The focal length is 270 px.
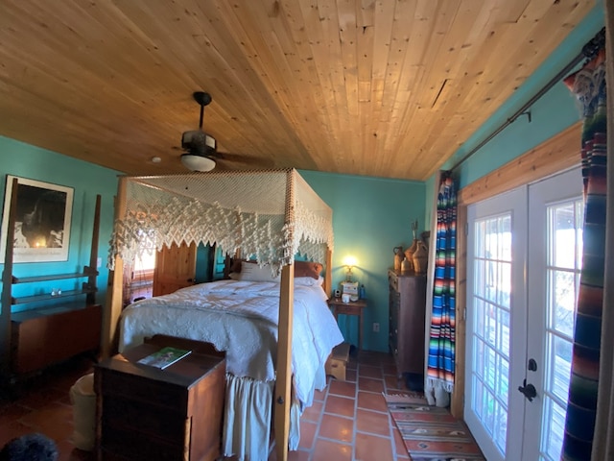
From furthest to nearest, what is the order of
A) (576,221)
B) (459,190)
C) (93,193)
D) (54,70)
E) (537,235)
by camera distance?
(93,193) → (459,190) → (54,70) → (537,235) → (576,221)

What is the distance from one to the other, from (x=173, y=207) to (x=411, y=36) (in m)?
1.82

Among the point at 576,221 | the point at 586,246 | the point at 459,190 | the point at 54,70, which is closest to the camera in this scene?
the point at 586,246

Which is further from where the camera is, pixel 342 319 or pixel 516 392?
pixel 342 319

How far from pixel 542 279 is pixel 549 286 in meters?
0.04

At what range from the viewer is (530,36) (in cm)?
115

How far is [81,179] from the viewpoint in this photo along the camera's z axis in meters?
3.34

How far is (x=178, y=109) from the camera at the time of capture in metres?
2.18

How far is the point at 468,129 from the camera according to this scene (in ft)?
6.63

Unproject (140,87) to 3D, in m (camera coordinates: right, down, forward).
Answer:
(-1.15, -0.98, 1.88)

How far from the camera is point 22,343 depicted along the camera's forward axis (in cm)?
238

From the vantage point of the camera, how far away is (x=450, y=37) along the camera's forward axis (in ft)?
3.93

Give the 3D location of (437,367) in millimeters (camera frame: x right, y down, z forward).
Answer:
(1144, 1195, 2383)

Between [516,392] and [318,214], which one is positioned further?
[318,214]

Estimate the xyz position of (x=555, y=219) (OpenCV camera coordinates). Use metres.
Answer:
(1.18, -0.05, 1.29)

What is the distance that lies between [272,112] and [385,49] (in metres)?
1.03

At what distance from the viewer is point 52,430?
2.00 metres

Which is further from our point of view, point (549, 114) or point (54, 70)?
point (54, 70)

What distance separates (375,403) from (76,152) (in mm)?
4120

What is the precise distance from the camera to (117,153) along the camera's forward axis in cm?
314

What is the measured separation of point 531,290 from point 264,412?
5.59ft

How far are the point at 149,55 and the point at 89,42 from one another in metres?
0.28

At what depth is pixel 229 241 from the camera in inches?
72.5
